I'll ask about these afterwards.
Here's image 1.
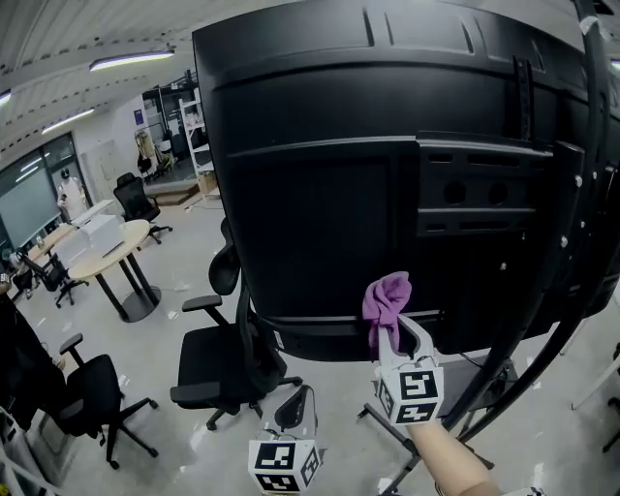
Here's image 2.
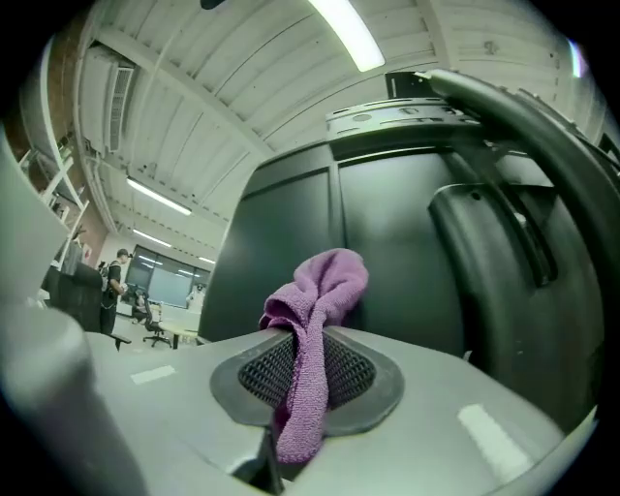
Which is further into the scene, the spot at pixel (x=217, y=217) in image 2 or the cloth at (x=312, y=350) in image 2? The spot at pixel (x=217, y=217) in image 2
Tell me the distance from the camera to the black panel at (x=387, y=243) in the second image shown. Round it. 6 inches
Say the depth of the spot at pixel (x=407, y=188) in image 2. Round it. 7 inches
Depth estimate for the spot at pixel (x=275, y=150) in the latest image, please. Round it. 62 inches
